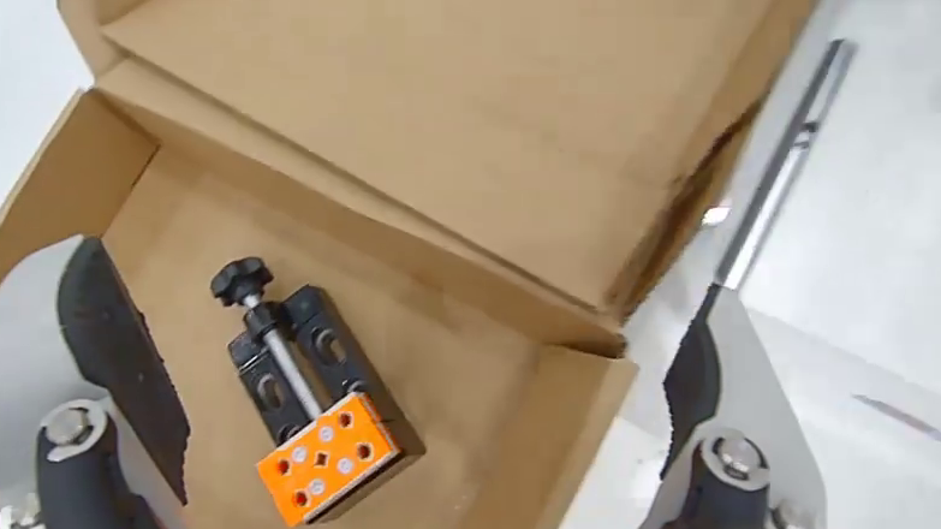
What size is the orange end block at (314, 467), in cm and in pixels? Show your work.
Actual size ≈ 5.8 cm
Edge pixels: (273, 496), (380, 421)
Size in pixels = sqrt((380 - 273)^2 + (496 - 421)^2) = 131 px
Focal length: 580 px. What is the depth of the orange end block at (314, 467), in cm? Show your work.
Distance = focal length * actual size / size in pixels = 580 * 5.8 / 131 = 25.7 cm
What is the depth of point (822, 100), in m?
0.267
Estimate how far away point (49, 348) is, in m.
0.090
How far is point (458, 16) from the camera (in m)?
0.284
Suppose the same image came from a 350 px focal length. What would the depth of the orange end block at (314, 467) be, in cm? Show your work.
Distance = focal length * actual size / size in pixels = 350 * 5.8 / 131 = 15.5 cm
